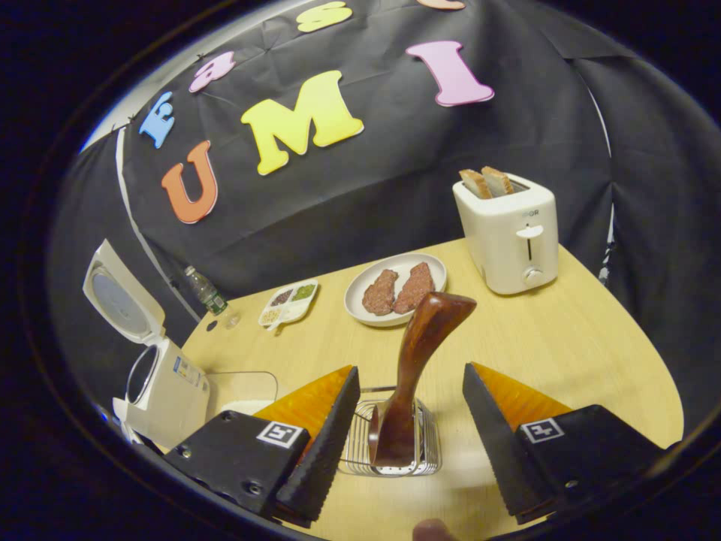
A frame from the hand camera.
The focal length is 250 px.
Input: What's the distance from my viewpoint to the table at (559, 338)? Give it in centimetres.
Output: Estimated at 21.1 cm.
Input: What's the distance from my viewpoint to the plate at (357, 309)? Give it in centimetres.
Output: Estimated at 44.4 cm.
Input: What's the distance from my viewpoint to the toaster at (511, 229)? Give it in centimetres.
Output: Estimated at 24.4 cm.
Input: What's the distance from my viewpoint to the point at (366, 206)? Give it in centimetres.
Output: Estimated at 65.7 cm.
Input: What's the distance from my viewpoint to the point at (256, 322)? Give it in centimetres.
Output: Estimated at 60.8 cm.
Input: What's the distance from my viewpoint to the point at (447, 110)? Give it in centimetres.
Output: Estimated at 46.6 cm.
